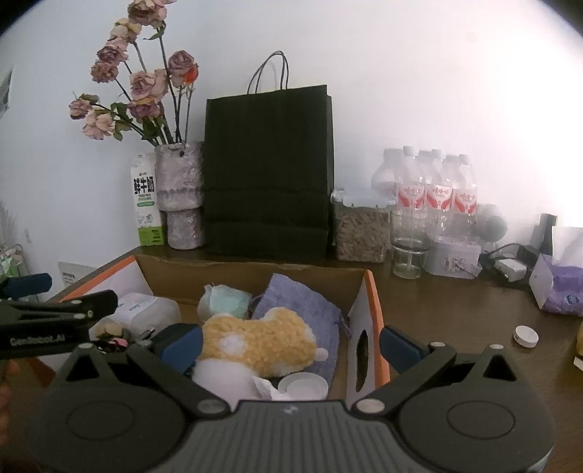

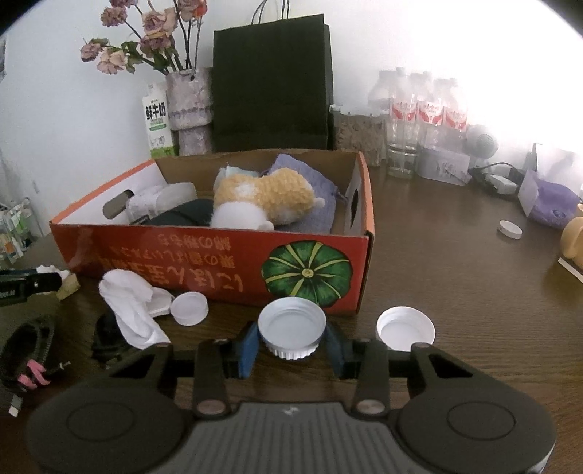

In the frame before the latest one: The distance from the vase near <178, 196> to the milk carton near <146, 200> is 13 cm.
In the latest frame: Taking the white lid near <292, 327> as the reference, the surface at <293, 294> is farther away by 5 cm.
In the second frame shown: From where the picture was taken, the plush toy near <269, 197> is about 25 cm away.
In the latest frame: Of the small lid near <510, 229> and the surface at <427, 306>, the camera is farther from the small lid near <510, 229>.
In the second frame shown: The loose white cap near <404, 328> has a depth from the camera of 17 cm.
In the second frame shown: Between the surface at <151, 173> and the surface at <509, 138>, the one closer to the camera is the surface at <151, 173>.
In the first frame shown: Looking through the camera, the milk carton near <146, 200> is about 58 cm away.
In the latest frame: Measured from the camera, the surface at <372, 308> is 21 cm away.
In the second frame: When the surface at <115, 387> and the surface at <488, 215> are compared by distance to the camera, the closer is the surface at <115, 387>.
